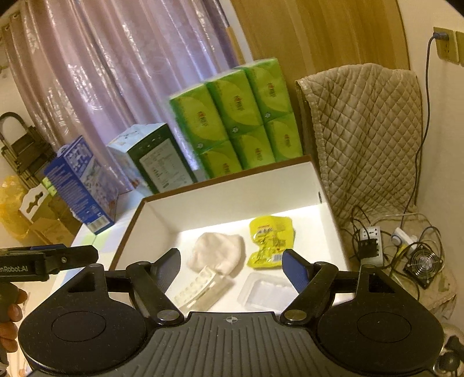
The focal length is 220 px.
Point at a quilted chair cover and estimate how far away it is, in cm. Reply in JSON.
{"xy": [361, 114], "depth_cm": 47.6}
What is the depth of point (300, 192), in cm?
38.7
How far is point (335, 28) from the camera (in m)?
0.386
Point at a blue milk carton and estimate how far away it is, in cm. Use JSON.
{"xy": [81, 181], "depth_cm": 52.1}
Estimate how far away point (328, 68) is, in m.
0.463
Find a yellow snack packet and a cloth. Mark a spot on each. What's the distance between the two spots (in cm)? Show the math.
Yellow snack packet: at (271, 232), depth ≈ 37.5 cm
Cloth: at (219, 251), depth ≈ 36.8 cm
Difference across the image ≈ 9.6 cm
Depth difference = 37.5 - 36.8 = 0.7 cm
Total distance = √(difference across the image² + depth difference²) = √(9.6² + 0.7²) = 9.6 cm
